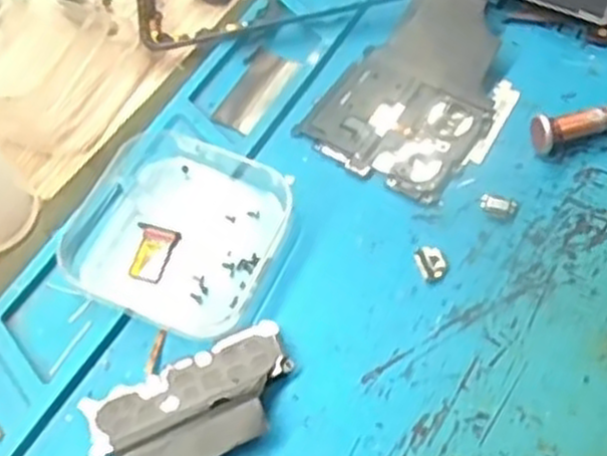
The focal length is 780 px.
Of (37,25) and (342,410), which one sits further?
(37,25)

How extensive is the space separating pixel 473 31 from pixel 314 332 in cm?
13.0

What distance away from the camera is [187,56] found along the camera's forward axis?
323 mm

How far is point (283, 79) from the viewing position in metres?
0.308

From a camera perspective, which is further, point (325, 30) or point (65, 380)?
point (325, 30)

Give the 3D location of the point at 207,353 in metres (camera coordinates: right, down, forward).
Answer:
(-0.030, 0.039, 0.249)

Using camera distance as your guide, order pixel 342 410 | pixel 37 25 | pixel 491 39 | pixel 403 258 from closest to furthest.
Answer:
pixel 342 410
pixel 403 258
pixel 491 39
pixel 37 25

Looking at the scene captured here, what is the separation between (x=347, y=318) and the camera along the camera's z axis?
0.253 metres

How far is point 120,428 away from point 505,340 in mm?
119

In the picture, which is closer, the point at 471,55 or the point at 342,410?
the point at 342,410

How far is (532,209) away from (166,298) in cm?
12.6

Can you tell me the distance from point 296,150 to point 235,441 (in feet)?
0.362

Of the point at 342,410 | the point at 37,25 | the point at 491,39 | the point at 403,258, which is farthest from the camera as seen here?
the point at 37,25

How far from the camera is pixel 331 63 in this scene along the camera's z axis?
30.8cm

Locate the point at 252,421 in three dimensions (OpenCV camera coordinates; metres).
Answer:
(-0.015, 0.057, 0.231)

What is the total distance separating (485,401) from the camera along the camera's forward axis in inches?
9.09

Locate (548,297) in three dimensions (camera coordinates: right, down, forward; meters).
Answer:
(0.079, 0.022, 0.245)

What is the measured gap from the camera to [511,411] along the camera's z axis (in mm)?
228

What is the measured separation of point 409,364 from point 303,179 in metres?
0.080

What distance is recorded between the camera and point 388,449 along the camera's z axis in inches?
8.98

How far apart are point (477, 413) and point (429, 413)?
14 mm

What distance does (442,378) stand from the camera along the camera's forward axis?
237 millimetres

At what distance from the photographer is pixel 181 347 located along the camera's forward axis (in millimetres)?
253
